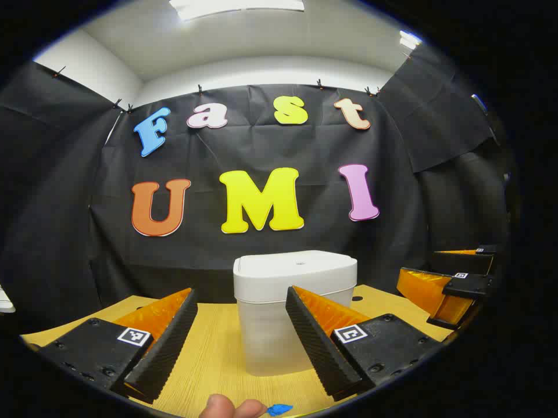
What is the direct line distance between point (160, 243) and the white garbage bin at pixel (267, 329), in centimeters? About 65.8 centimeters
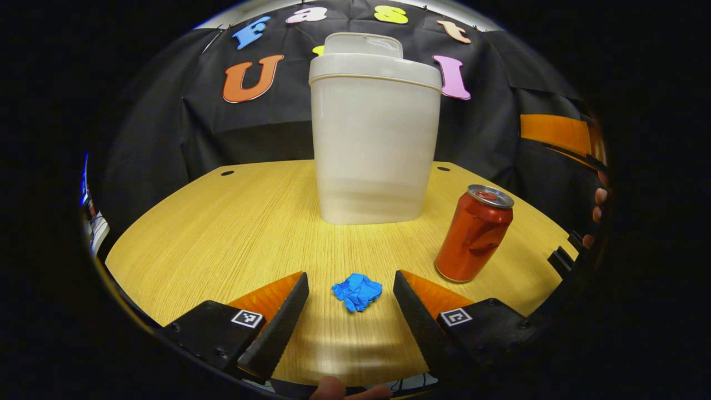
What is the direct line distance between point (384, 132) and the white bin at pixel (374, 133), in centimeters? About 1.5 centimeters
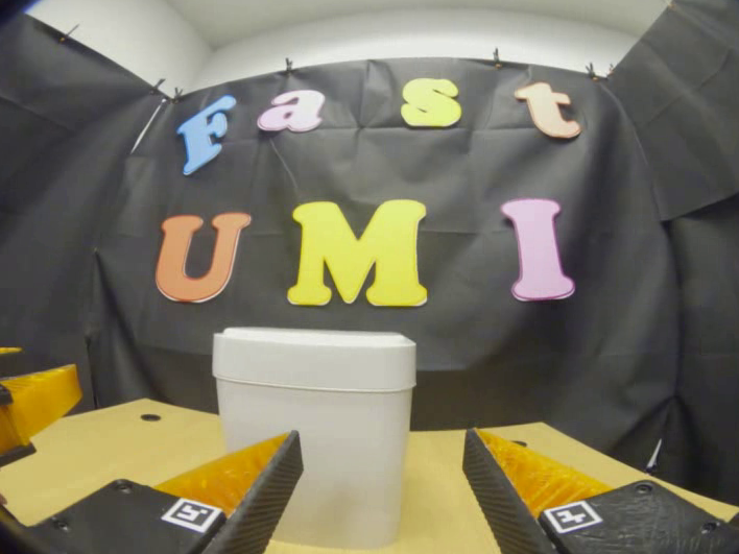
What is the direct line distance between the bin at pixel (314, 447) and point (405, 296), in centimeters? About 55.9 centimeters
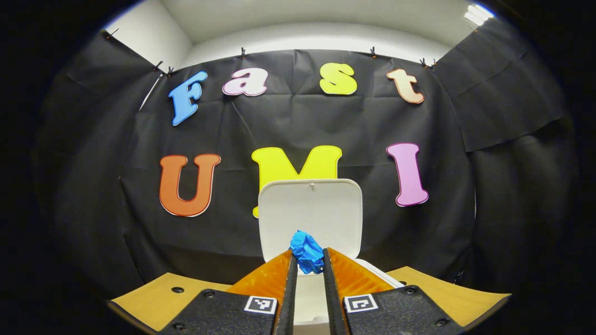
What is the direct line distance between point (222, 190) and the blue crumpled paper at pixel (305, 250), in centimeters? About 58.1 centimeters
